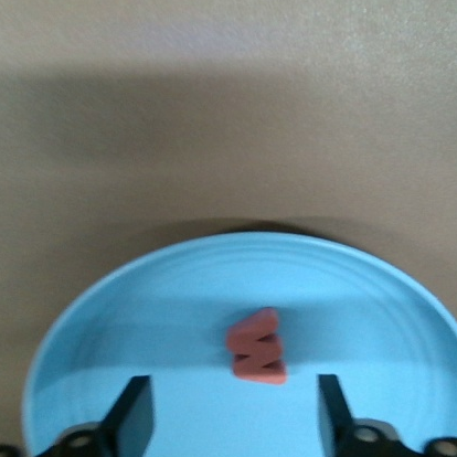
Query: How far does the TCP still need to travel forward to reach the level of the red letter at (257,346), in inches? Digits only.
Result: 0.8
